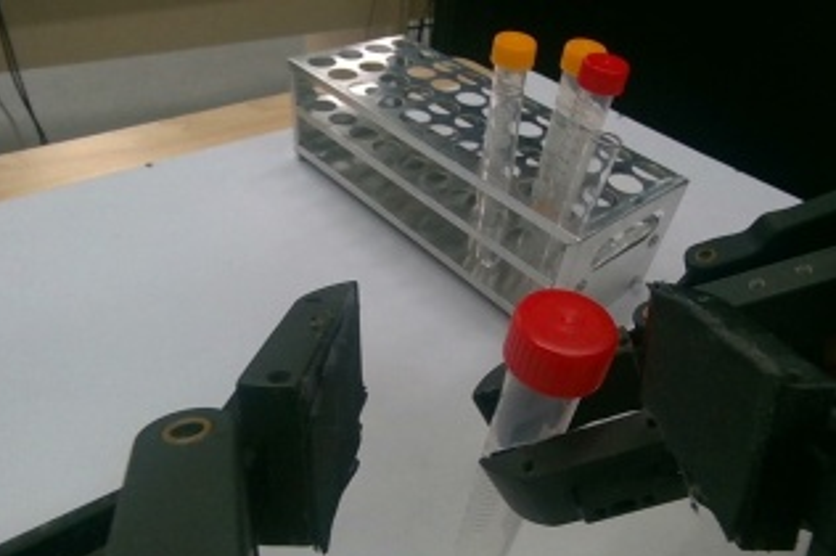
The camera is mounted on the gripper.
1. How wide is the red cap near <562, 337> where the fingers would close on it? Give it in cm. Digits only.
1.9
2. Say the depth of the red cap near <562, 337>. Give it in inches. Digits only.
4.3
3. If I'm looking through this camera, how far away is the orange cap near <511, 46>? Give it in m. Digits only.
0.276
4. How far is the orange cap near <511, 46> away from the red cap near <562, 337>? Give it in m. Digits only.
0.215
